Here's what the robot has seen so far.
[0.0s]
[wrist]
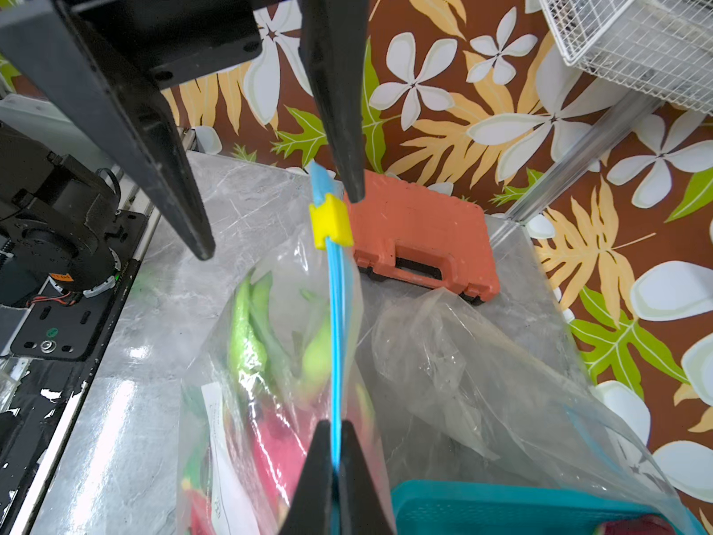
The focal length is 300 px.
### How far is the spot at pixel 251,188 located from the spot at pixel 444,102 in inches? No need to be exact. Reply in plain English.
That's roughly 14 in.

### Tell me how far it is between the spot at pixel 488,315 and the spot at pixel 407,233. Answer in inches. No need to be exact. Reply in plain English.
Straight line: 8 in.

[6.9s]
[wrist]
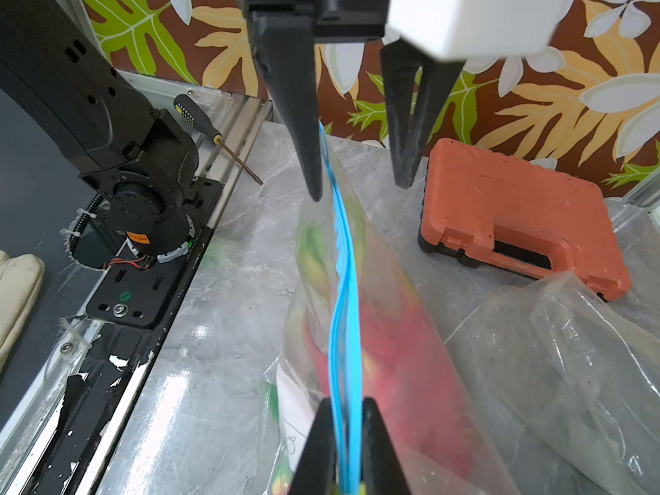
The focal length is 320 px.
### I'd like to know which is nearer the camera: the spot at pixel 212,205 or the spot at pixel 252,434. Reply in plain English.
The closer one is the spot at pixel 252,434.

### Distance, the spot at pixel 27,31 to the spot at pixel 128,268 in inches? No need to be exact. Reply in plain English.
Roughly 9 in.

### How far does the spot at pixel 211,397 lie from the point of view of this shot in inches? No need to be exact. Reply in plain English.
Approximately 13 in.

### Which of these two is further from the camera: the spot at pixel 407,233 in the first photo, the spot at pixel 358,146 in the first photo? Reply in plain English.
I'd go with the spot at pixel 407,233 in the first photo.

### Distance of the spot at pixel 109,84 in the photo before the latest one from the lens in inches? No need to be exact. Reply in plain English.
About 3 in.

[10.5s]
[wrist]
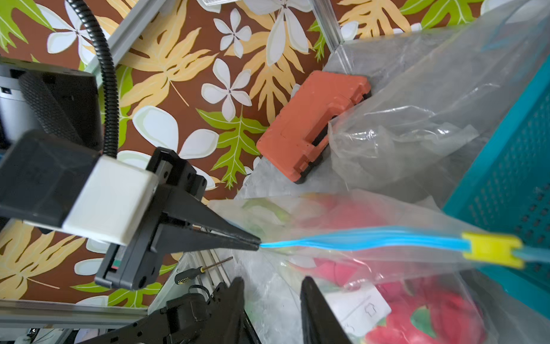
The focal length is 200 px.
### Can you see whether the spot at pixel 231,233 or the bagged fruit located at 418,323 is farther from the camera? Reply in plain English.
The bagged fruit located at 418,323 is deeper.

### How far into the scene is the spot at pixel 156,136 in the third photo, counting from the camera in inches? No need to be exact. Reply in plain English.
The camera is 19 in from the spot at pixel 156,136 in the third photo.

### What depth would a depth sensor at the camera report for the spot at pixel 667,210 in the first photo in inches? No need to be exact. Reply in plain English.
20 in or so.

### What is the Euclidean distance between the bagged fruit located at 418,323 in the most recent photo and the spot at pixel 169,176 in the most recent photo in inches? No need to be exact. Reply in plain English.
Roughly 10 in in a straight line.

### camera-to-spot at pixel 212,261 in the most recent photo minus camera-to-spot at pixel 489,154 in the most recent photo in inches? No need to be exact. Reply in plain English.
By about 13 in.

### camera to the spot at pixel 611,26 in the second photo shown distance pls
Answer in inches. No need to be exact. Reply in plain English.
16 in.

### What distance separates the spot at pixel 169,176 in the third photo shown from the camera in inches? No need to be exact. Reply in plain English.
7 in.

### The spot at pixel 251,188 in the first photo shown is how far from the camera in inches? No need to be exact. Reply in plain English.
About 20 in.

